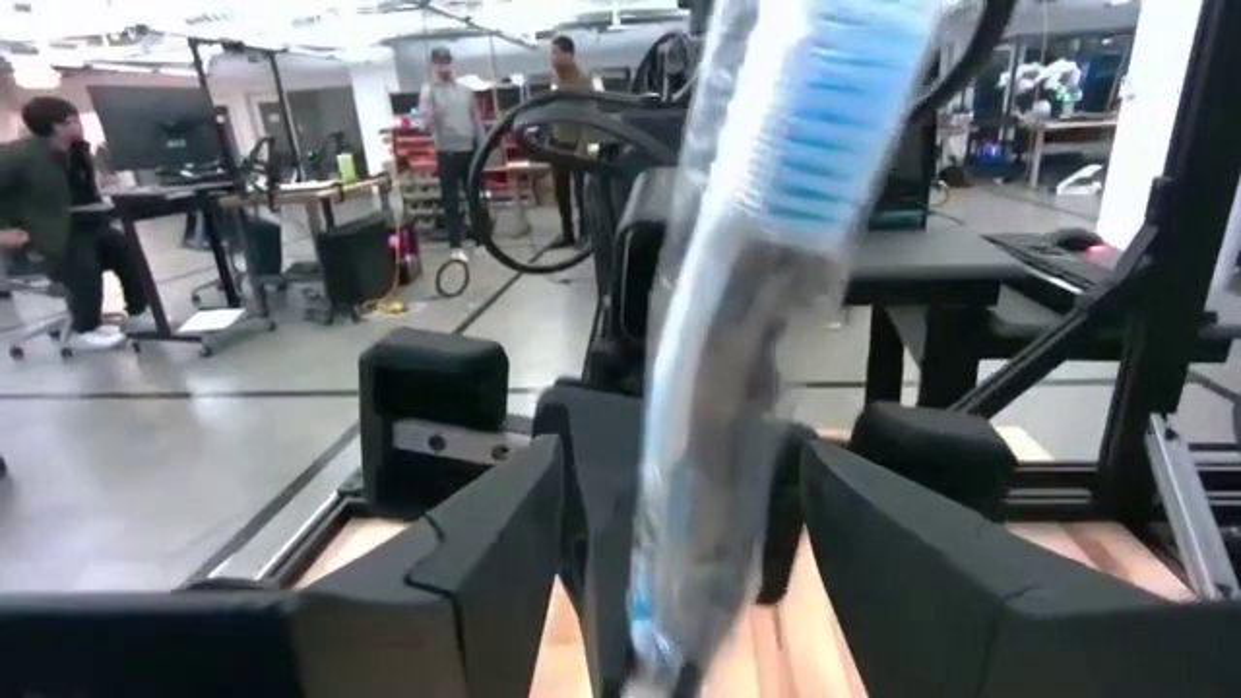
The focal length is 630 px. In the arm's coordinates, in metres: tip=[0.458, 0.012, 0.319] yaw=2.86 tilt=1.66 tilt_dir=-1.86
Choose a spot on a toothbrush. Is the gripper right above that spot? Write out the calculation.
Toothbrush: at (755, 291)
Where the gripper would land: (686, 584)
Error right in the picture ≈ 0.010 m
Error up in the picture ≈ -0.007 m, ignoring height (the point only appears above the landing spot because of the viewpoint)
Picture right, in the arm's axes = (cos(yaw), sin(yaw)) = (cos(2.86), sin(2.86)) = (-0.961, 0.278)
Picture up, in the arm's axes = (-sin(yaw), cos(yaw)) = (-0.278, -0.961)
Move = error right * picture right + error up * picture up = 0.010 * (-0.961, 0.278) + (-0.007) * (-0.278, -0.961) = (-0.008, 0.010) m
New position = tip + move = (0.458, 0.012) + (-0.008, 0.010) = (0.450, 0.022) m
Distance to move = sqrt((-0.008)^2 + 0.010^2) = 0.013 m
Lined up (within 0.02 m)? 0.013 < 0.02, so yes
